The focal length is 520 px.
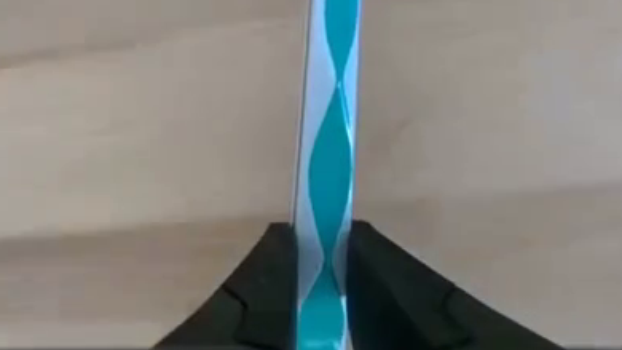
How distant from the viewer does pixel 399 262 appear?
8.5cm

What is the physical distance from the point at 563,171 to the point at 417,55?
0.046 meters

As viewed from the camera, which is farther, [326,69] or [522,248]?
[522,248]

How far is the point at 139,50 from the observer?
0.122 metres

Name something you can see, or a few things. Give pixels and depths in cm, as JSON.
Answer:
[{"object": "thin silver-and-blue knife", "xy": [327, 74], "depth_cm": 10.1}]

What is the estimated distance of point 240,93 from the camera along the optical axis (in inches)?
4.91

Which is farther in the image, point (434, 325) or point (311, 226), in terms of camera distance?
point (311, 226)

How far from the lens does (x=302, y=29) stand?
12.1 cm

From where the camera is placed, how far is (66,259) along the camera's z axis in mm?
134

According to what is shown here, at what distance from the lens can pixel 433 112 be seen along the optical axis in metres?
0.127

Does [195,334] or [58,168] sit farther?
[58,168]

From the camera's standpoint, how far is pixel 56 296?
0.137 metres

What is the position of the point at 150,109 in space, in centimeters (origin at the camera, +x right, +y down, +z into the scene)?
(-4.0, -1.6, 12.6)

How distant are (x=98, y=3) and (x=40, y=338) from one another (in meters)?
0.093

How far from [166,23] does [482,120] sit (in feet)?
0.262

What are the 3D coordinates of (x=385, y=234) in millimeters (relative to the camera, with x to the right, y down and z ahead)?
(18, 15, 134)

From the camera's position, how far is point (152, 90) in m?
0.124

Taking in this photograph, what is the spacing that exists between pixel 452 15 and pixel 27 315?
0.447ft
